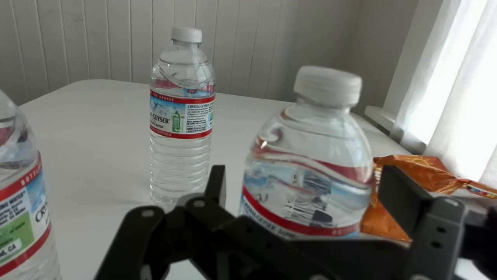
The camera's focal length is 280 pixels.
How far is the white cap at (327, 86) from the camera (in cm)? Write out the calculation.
Actual span ≈ 2.8 cm
Opposite edges: (295, 80), (360, 94)
Span in pixels = √((360 − 295)² + (94 − 80)²) = 66 px
Distance from the camera = focal length × actual span ÷ span in pixels = 280 × 2.8 ÷ 66 = 11.9 cm
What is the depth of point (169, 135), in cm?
26.6
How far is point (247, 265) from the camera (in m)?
0.08
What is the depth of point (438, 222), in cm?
9.5
